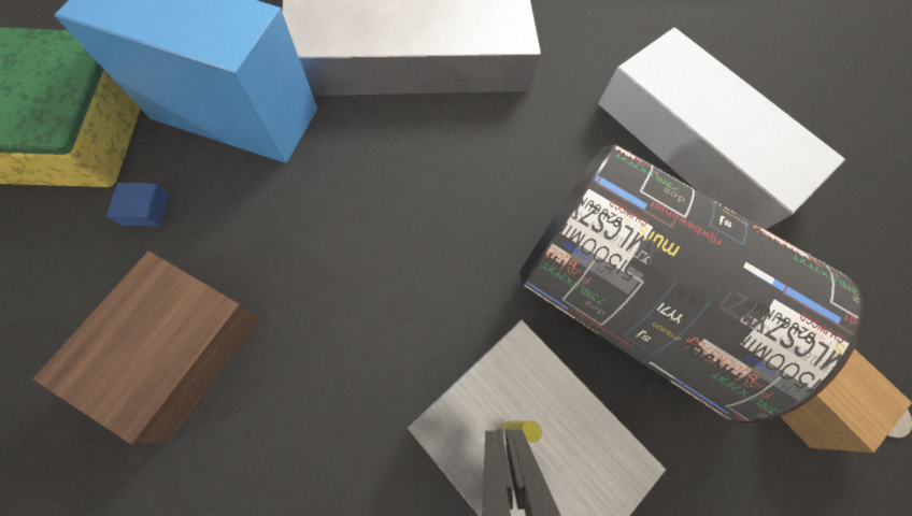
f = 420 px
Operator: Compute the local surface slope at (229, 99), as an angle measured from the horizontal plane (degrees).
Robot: 90 degrees
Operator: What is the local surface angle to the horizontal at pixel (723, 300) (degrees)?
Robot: 26 degrees
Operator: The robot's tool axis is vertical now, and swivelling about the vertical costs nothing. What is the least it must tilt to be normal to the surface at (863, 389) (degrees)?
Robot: 0 degrees
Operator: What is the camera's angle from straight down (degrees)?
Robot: 21 degrees
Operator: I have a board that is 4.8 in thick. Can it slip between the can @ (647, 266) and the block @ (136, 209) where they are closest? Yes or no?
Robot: Yes
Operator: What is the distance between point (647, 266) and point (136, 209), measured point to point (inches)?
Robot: 9.4 in
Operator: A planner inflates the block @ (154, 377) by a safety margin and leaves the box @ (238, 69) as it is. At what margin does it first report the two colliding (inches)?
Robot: 2.9 in
